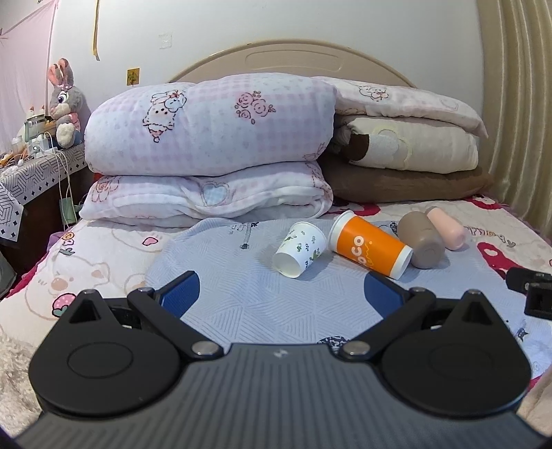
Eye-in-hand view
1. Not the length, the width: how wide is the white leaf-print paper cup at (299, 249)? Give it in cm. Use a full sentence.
The breadth of the white leaf-print paper cup at (299, 249) is about 6.0 cm.
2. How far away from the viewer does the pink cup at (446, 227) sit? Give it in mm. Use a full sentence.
Along the camera's viewing axis, the pink cup at (446, 227) is 457 mm out.
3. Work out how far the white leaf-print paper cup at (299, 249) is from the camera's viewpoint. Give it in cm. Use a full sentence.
From where the picture was taken, the white leaf-print paper cup at (299, 249) is about 40.1 cm away.
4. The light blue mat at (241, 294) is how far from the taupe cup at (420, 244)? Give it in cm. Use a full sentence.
The distance of the taupe cup at (420, 244) from the light blue mat at (241, 294) is about 30.5 cm.
